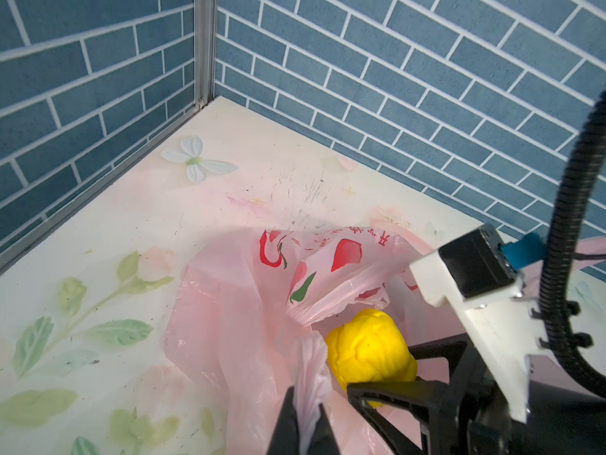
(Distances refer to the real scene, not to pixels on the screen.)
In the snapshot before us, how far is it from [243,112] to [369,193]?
1.058 ft

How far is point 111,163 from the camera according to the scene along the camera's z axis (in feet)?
1.391

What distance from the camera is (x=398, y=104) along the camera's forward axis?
1.794 feet

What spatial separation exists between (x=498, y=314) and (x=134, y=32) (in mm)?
523

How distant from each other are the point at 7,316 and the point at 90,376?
9.7 cm

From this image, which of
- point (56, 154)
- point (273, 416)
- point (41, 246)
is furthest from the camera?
point (56, 154)

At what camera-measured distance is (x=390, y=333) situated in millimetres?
171

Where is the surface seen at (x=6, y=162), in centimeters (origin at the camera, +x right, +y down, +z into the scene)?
(-31.6, -6.4, 27.4)

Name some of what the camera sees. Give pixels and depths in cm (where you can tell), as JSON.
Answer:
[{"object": "yellow bumpy fake fruit", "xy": [367, 351], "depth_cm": 16.3}, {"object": "pink plastic bag", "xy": [246, 315]}]

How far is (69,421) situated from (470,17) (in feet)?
2.302

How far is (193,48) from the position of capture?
1.783 ft

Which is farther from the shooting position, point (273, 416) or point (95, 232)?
point (95, 232)

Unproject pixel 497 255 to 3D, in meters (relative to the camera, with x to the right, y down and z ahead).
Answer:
(0.093, 0.013, 0.121)

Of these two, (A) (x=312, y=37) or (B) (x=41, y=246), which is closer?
(B) (x=41, y=246)

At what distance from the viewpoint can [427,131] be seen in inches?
22.21

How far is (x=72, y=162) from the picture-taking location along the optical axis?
13.88 inches

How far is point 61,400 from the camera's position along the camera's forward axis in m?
0.202

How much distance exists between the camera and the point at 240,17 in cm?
52.3
